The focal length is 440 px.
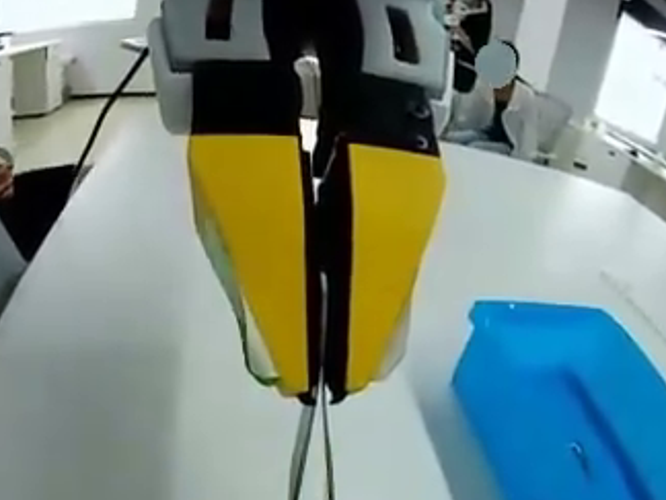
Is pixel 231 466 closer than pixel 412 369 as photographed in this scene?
Yes

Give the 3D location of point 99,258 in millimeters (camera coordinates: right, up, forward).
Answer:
(-172, -1, 291)

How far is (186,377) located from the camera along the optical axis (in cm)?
21.1

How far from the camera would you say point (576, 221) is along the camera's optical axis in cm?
60.0

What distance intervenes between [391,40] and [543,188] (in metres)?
0.710

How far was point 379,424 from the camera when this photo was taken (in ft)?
0.681

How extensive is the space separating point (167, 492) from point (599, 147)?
3592mm

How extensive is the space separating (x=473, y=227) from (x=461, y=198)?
8.6 centimetres

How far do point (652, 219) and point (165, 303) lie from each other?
1035 mm

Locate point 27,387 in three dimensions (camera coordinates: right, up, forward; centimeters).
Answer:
(-15.9, -6.6, 17.8)

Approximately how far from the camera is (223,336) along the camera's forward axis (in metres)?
0.243

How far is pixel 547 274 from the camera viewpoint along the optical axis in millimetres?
405

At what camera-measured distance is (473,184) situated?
613 mm

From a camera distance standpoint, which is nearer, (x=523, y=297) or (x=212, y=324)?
(x=212, y=324)

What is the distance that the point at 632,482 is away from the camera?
0.622 feet

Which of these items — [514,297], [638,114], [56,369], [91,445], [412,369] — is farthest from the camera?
[638,114]

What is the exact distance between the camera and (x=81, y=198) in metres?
0.371
